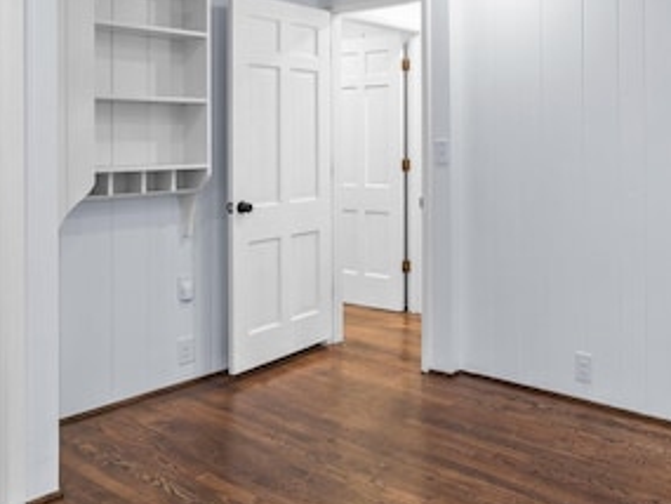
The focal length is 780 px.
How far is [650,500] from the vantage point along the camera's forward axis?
9.20ft

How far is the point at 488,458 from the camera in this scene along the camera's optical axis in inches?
130

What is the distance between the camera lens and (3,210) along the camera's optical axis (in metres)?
2.91

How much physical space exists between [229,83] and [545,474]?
263 cm

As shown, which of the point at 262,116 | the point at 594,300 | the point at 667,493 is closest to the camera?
the point at 667,493

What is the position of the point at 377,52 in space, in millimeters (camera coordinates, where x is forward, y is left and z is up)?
(6165, -347, 1587)

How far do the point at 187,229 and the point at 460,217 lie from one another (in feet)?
4.85

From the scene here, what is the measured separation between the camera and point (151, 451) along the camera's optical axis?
3.59 metres

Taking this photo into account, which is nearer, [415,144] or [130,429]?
[130,429]

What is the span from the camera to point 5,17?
2857 millimetres

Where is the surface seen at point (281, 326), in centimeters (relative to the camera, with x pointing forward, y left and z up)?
(477, 30, -43)

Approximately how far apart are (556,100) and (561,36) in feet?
1.05

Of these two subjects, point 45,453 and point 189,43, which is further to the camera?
point 189,43

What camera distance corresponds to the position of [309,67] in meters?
4.77

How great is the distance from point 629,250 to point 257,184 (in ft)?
6.93

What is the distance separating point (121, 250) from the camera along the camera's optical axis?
4.15 metres

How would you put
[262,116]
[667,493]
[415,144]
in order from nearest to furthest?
[667,493]
[262,116]
[415,144]

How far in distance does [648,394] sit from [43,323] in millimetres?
2598

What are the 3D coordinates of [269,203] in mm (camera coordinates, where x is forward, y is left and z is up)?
(4639, 361, 287)

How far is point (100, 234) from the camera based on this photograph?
4062 millimetres

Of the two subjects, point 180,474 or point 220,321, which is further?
point 220,321

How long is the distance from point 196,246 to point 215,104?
798mm

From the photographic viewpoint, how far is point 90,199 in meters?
3.97
